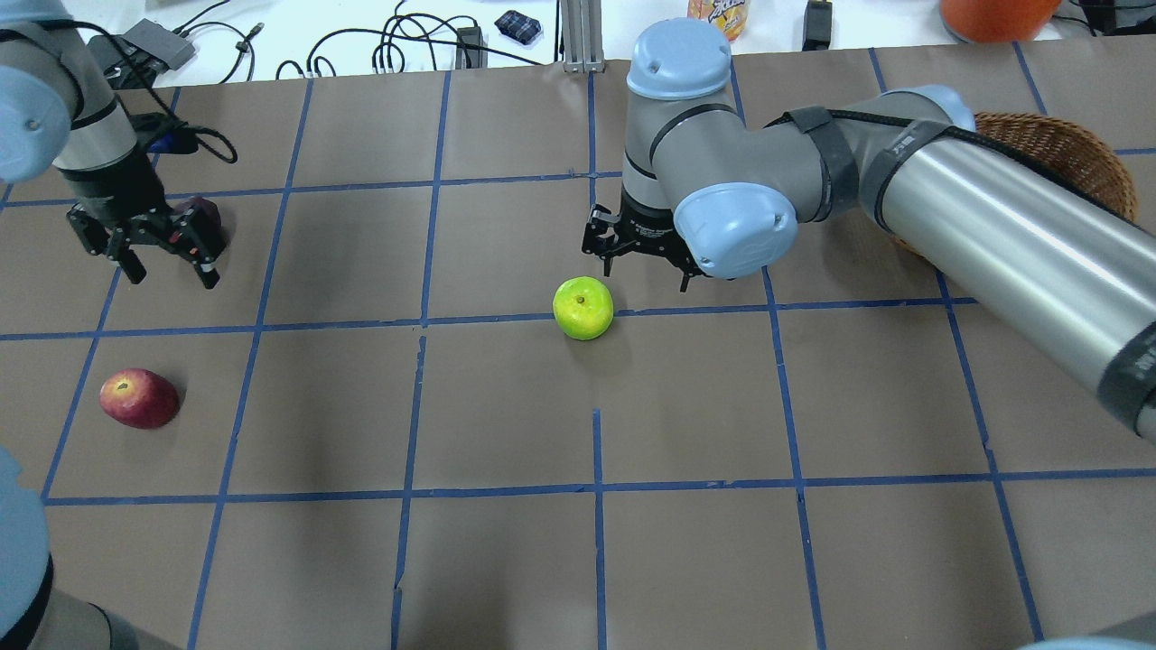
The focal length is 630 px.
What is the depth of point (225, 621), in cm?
74.4
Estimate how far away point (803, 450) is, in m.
0.795
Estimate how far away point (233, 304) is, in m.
0.924
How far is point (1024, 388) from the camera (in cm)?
80.4
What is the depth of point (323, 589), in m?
0.752
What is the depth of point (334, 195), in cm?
99.5
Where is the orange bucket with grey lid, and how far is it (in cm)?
(989, 22), 109.5 cm
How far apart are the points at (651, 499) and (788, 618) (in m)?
0.200
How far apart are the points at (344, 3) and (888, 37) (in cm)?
106.7
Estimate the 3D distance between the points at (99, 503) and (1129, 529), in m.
1.264
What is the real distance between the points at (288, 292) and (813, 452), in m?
0.763
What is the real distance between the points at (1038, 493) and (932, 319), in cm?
24.3
